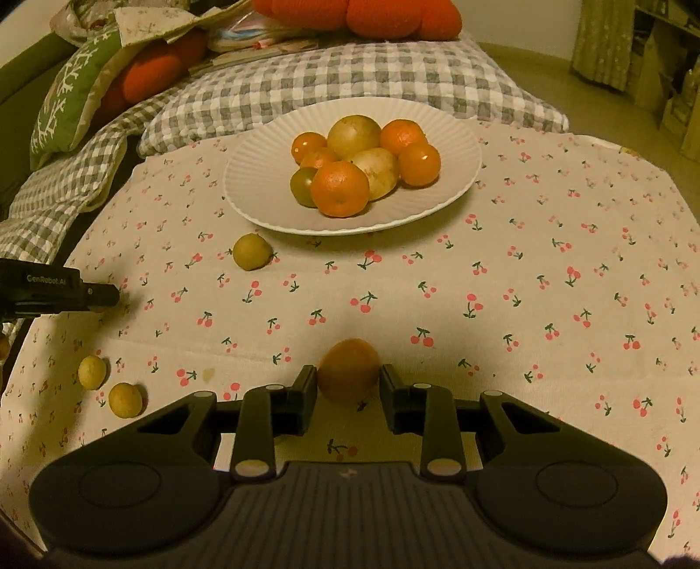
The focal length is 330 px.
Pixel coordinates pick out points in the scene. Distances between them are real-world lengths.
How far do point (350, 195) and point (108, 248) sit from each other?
304 mm

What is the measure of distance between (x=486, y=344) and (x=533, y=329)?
0.04 meters

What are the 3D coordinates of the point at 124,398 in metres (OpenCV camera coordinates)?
(-0.150, 0.069, 0.174)

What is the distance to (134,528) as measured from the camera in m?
0.03

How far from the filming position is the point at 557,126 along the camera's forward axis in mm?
313

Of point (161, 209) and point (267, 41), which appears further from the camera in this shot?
point (267, 41)

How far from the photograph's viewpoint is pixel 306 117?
11.86 inches

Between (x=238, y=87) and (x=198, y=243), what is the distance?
0.25 metres

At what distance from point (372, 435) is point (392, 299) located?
0.09m

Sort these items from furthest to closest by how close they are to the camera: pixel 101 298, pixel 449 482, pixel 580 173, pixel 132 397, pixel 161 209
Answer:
pixel 161 209
pixel 580 173
pixel 101 298
pixel 132 397
pixel 449 482

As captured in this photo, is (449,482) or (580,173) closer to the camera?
(449,482)

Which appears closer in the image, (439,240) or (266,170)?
(439,240)

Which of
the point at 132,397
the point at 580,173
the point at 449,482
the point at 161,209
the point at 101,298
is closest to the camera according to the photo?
the point at 449,482

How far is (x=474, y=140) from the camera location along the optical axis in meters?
0.23

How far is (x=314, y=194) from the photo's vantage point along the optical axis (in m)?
0.21

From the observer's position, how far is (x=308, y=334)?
0.669ft

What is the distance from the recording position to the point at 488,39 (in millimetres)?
1496

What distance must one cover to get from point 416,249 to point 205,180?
0.26 m

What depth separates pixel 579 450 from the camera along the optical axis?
52 mm

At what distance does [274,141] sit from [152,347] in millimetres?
218

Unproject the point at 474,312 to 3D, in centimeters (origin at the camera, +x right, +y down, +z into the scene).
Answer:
(8.2, 1.0, 19.8)

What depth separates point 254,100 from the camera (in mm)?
362

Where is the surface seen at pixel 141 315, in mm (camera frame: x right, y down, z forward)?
(-174, 16, 237)
